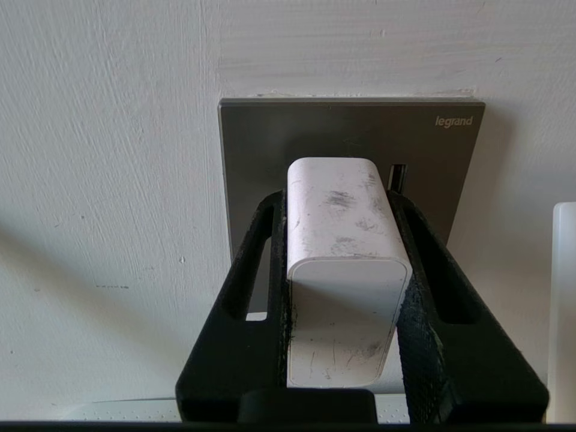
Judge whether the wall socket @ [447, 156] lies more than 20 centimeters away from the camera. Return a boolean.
false
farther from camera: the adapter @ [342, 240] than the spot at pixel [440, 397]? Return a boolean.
true
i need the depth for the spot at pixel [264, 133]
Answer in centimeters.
The spot at pixel [264, 133] sits about 12.4 centimeters away.
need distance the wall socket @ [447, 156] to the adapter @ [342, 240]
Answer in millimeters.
Around 63 millimeters.
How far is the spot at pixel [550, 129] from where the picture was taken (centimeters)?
It's about 13.5 centimeters away.
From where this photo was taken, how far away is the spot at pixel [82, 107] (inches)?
Around 4.9 inches.
